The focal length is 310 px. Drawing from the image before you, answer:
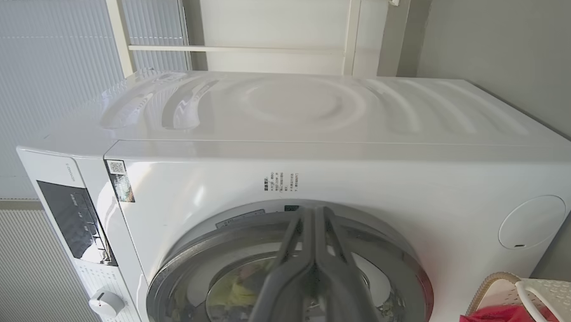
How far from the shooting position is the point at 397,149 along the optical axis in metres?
0.42

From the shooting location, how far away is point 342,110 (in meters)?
0.54

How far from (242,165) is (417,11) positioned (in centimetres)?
77.9

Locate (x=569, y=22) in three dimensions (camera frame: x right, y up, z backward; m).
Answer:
(0.433, 0.212, -0.436)

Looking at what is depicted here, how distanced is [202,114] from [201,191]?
156 millimetres

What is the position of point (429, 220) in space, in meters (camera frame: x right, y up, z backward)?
(0.204, -0.084, -0.426)

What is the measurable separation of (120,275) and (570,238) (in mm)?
707

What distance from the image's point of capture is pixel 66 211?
1.512 ft

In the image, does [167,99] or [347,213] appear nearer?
[347,213]

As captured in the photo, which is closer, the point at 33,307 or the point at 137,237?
the point at 137,237

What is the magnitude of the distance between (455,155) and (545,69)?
0.880ft

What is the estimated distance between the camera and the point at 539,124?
19.28 inches

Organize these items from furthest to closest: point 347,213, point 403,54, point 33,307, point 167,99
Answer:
point 33,307 → point 403,54 → point 167,99 → point 347,213

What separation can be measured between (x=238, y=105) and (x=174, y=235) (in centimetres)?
23.4

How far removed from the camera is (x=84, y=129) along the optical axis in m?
0.47

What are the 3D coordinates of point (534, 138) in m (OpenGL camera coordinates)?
(0.379, 0.035, -0.446)

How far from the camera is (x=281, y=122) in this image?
492 millimetres

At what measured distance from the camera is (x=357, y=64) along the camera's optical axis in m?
1.09

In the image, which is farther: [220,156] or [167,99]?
[167,99]

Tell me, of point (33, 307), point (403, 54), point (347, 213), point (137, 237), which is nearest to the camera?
point (347, 213)

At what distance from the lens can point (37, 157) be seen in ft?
1.38

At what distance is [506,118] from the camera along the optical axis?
507 mm

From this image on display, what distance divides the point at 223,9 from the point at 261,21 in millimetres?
125
